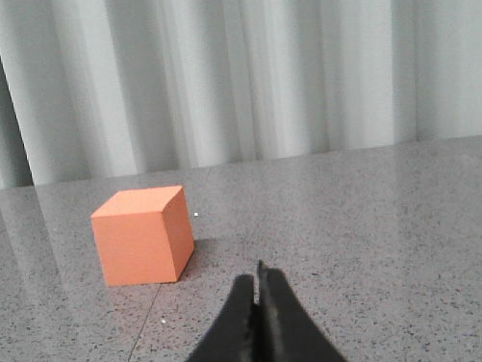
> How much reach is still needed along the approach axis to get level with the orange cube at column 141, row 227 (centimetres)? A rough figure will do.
24
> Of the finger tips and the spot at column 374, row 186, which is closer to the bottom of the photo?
the finger tips
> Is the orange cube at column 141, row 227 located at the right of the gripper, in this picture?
no
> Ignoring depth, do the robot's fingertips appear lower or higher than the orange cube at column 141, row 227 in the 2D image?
lower
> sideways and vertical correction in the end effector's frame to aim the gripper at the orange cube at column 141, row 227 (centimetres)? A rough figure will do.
left: 9 / down: 10
